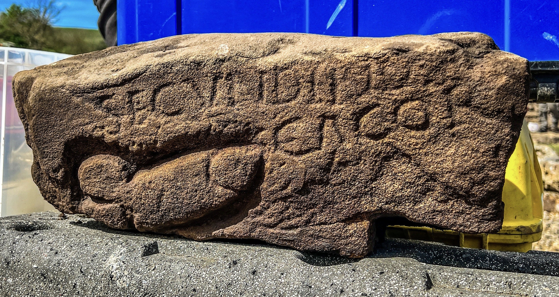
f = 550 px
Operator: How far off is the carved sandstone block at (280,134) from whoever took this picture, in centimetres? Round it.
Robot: 42
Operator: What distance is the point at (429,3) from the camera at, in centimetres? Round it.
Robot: 54
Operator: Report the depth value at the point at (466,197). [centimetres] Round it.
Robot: 40
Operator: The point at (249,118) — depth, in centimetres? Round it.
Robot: 43
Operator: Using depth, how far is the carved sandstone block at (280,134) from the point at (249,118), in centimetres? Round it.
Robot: 3
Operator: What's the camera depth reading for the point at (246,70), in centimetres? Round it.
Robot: 43
